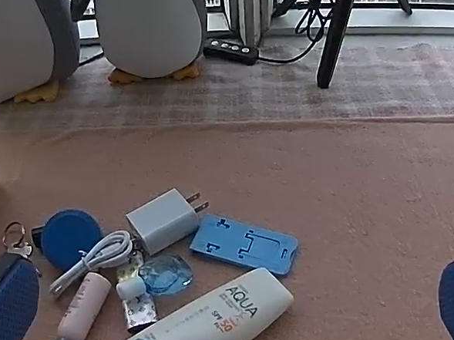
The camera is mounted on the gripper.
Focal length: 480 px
Question: Could a parallel gripper set to 2.4 cm close around the white charger plug at (164, 220)?
Answer: No

Question: Which is closer: the small pink bottle at (82, 311), the white charger plug at (164, 220)?
Answer: Comparing the small pink bottle at (82, 311) with the white charger plug at (164, 220), the nearer to the camera is the small pink bottle.

Question: What's the range from the camera to the sunscreen tube at (211, 328) in cm?
Answer: In this image, the depth of the sunscreen tube at (211, 328) is roughly 27.9 cm.

